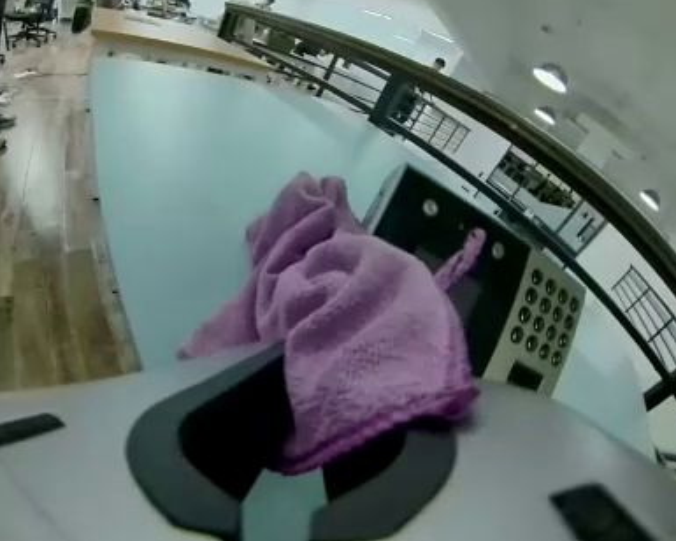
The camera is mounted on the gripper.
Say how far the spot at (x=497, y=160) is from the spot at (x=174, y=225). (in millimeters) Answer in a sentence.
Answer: The estimated distance from the spot at (x=174, y=225) to the spot at (x=497, y=160) is 8211 mm.
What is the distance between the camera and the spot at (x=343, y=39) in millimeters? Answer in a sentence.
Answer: The distance from the camera to the spot at (x=343, y=39) is 851 mm.
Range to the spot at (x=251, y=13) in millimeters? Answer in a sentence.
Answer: Relative to the camera, the spot at (x=251, y=13) sits at a depth of 1086 mm.
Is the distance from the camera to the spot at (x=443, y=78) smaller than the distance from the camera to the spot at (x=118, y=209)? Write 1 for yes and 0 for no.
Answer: 0
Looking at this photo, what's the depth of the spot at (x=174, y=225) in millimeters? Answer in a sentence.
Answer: From the look of it, the spot at (x=174, y=225) is 172 mm from the camera.
